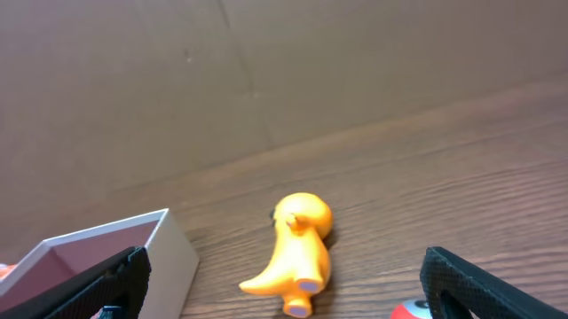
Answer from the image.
wrist image vertical delta from the gripper's centerline to the orange toy at (295, 276): down: 5.1 inches
left/right shift for the orange toy at (295, 276): right: 0.4 inches
remaining stroke from fingertips to the orange toy at (295, 276): 4.5 inches
